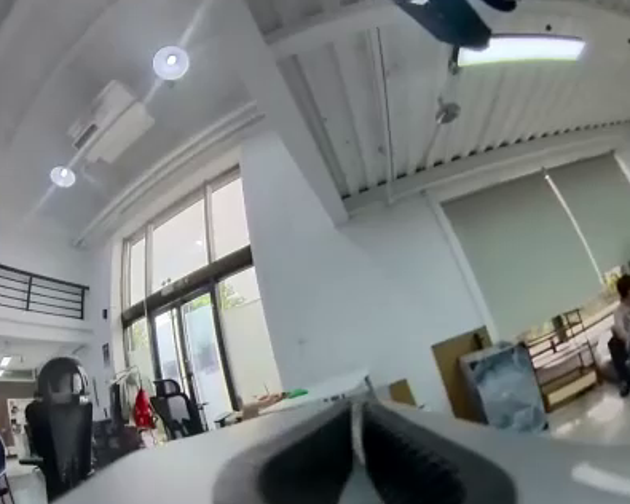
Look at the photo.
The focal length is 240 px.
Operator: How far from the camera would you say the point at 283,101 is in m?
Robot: 1.40 metres
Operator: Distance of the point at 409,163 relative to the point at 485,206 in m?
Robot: 1.11 metres
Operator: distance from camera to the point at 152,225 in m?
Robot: 4.75 metres
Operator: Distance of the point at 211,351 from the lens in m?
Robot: 3.32 metres
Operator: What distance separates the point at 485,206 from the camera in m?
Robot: 2.53 metres
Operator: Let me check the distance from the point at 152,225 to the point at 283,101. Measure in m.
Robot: 4.65 metres
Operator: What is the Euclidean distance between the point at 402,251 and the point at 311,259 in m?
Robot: 1.07 metres
